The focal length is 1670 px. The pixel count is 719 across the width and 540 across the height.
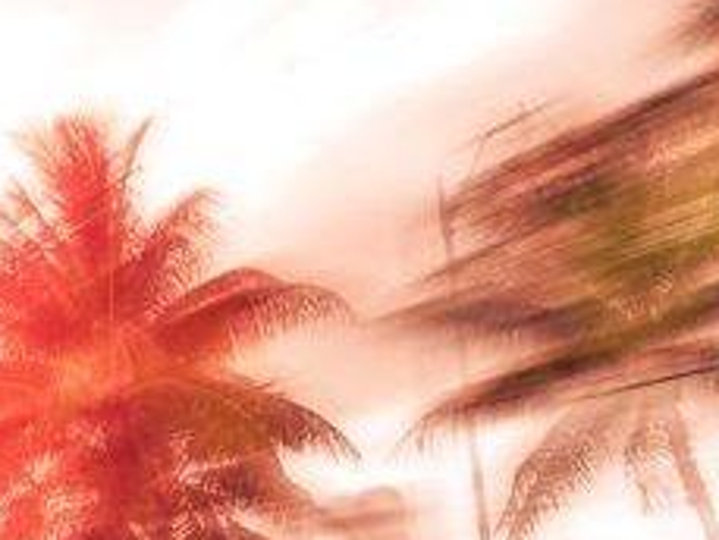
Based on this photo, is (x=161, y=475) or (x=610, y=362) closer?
(x=610, y=362)

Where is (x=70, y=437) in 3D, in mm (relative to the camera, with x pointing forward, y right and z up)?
(19941, -3413, -2020)

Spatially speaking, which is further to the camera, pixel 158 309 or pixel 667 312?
pixel 158 309

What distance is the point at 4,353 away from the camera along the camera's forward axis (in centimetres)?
1989

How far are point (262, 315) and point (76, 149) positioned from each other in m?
3.05

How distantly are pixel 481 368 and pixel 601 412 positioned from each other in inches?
9.5

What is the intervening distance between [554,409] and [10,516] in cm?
1923

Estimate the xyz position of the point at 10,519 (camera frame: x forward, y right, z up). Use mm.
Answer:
(21851, -4548, -3330)

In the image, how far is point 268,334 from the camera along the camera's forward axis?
20281 mm

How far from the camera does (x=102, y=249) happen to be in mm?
19930

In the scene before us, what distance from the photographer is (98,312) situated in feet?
64.7

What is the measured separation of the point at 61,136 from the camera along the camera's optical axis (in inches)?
808

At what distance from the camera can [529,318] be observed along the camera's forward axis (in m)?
3.44

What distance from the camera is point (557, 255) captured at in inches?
134

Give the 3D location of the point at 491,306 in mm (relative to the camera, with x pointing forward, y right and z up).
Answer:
(3488, 241, -73)

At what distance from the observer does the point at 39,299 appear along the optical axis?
19691mm

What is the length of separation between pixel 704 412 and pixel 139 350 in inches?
641

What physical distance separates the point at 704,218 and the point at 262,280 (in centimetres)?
1742

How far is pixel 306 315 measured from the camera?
20.2m

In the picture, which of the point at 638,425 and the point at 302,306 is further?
the point at 302,306

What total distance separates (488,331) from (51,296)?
54.5 ft
